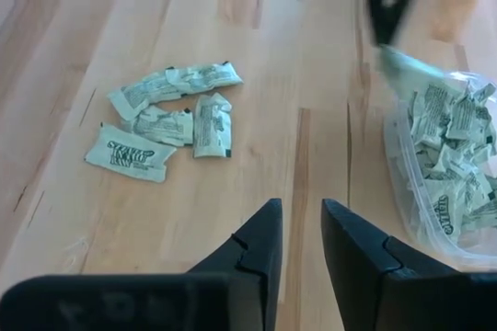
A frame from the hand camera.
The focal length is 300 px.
> Before I do anything, I need to know how wide the packet @ (122, 152) is. In cm, please. Roughly is fine.
3
> depth from camera for the packet @ (122, 152)
In cm, please. Roughly is fine.
21
> Sanity check: how long is the packet @ (122, 152) really? In cm, please. Roughly is fine.
5
